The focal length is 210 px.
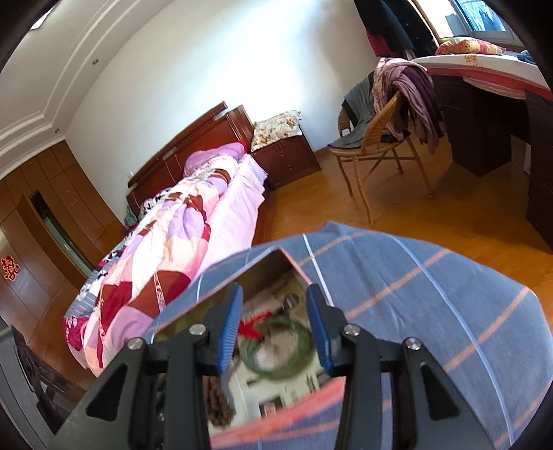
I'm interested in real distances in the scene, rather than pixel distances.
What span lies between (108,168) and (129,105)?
104.3 centimetres

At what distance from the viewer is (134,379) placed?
0.152ft

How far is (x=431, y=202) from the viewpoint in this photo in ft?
2.947

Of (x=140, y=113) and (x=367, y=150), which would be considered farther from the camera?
(x=140, y=113)

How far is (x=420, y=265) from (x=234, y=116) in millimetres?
2108

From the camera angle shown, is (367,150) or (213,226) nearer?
(367,150)

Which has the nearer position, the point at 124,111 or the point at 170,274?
the point at 170,274

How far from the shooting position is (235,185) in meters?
1.386

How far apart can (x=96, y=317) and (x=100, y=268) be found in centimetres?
98.7

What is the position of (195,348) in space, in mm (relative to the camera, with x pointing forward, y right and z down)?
(67, -28, 41)

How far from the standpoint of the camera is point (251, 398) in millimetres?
147

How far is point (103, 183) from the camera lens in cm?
253.2

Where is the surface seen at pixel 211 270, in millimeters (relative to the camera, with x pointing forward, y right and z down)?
(339, -97, 56)

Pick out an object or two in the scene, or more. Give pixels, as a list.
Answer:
- green bangle (277, 343)

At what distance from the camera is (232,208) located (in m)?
1.196

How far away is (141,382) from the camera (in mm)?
49

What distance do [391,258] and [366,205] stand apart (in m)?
0.911

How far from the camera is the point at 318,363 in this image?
14.6cm
